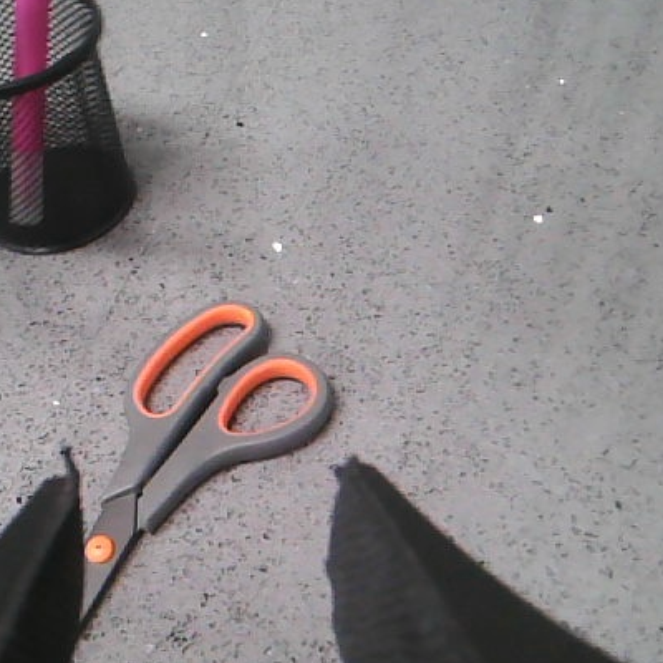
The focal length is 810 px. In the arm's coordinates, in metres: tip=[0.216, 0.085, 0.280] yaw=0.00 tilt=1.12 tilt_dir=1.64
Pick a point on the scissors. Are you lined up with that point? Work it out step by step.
Scissors: at (184, 443)
Where the gripper would land if lowered vertically: below the picture
Gap right in the picture ≈ -0.032 m
Gap up in the picture ≈ 0.120 m
Picture right, in the arm's axes = (cos(yaw), sin(yaw)) = (cos(0.00), sin(0.00)) = (1.000, 0.000)
Picture up, in the arm's axes = (-sin(yaw), cos(yaw)) = (0.000, 1.000)
Move = gap right × picture right + gap up × picture up = -0.032 × (1.000, 0.000) + 0.120 × (0.000, 1.000) = (-0.032, 0.120) m
New position = tip + move = (0.216, 0.085) + (-0.032, 0.120) = (0.184, 0.205) m
Distance to move = √((-0.032)² + 0.120²) = 0.124 m
Lined up (within 0.02 m)? 0.124 ≥ 0.02, so no
